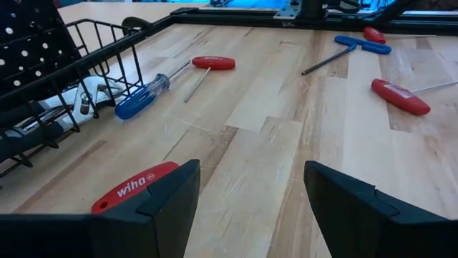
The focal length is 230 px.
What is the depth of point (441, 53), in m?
0.388
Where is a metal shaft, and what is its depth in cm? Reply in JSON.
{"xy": [195, 87], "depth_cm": 35.7}
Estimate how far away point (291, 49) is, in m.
0.446
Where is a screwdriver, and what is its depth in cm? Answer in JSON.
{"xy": [145, 94], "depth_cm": 32.2}
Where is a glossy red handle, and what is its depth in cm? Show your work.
Pixel: (218, 63)
Opposite edges: (192, 62), (235, 62)
Apparent size = 235 - 192 = 43 px
Actual size ≈ 7.8 cm
Depth = focal length · actual size / apparent size = 230 · 7.8 / 43 = 41.7 cm
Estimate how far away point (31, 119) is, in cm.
24.2
